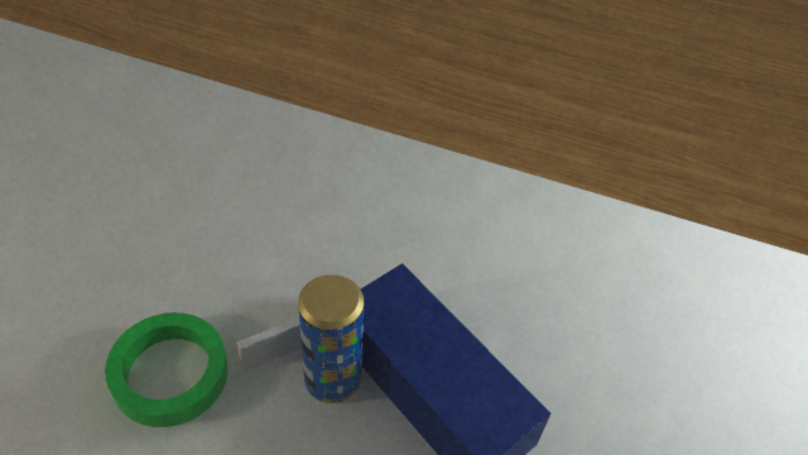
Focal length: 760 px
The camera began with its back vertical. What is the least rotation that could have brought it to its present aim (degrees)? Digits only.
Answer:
50
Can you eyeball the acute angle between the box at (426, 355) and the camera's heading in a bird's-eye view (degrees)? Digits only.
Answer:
43
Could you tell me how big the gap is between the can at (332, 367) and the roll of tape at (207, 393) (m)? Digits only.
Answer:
0.07
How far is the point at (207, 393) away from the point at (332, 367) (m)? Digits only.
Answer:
0.12
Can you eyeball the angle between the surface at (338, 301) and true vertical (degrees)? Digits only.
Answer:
90
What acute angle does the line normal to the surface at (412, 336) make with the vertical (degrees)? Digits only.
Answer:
0
